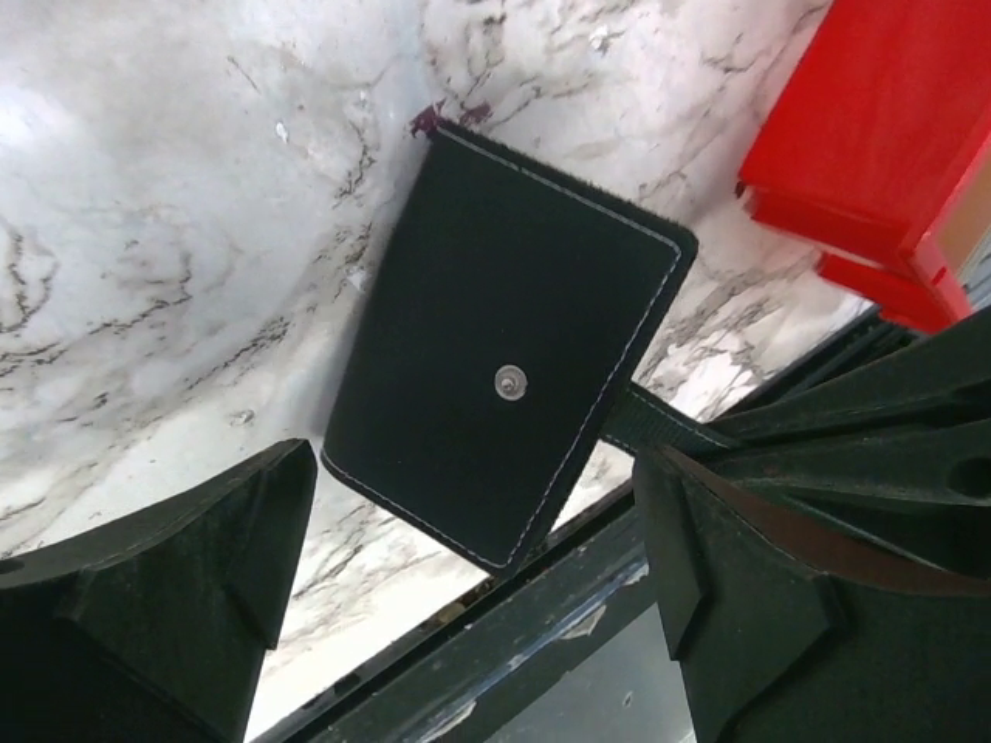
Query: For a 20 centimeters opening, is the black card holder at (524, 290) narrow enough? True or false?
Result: true
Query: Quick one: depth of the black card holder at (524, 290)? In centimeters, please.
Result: 15.4 centimeters
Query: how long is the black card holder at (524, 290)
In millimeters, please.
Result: 102 millimeters
